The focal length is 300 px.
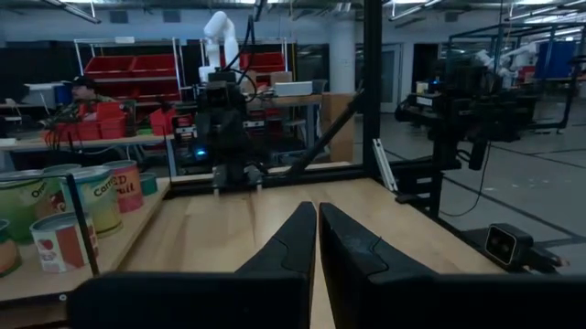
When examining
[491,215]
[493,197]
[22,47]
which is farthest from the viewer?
[22,47]

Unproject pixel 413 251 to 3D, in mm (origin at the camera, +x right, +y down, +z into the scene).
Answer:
(187, 134, 466)

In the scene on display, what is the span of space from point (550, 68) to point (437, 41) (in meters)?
1.681

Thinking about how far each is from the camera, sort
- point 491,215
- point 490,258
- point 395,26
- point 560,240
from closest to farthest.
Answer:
point 490,258
point 560,240
point 491,215
point 395,26

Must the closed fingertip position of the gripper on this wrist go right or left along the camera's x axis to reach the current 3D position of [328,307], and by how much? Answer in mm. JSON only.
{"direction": "right", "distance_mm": 30}

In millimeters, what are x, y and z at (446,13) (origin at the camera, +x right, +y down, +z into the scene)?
(2585, -2633, 5008)

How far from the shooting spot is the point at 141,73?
12.966 feet

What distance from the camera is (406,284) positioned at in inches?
1.80

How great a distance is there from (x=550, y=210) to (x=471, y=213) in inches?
26.80

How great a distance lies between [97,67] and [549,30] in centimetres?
650.9

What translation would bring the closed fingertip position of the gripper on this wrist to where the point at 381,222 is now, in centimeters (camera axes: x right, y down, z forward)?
(15.5, 8.6, 45.4)

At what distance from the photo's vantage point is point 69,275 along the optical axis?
35.9 cm

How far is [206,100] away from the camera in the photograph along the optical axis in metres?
0.582

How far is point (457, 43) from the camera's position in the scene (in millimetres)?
5013

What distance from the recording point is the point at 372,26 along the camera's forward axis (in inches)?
28.53

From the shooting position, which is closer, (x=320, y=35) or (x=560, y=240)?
(x=560, y=240)

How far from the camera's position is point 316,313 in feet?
1.142

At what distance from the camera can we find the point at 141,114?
106.52 inches

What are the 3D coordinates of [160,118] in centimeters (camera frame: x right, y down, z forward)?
(-99.1, -36.2, 218.1)

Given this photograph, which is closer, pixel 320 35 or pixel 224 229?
pixel 224 229

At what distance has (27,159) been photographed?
7.880 ft

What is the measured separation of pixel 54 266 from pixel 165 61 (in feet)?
14.000

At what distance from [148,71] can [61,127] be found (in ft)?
7.154

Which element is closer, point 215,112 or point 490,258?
point 490,258

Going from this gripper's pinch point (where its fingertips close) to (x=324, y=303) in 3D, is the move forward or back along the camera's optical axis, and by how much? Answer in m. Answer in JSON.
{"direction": "forward", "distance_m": 0.253}

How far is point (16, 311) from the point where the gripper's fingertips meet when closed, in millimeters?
418

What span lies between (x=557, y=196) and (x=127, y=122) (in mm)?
3828
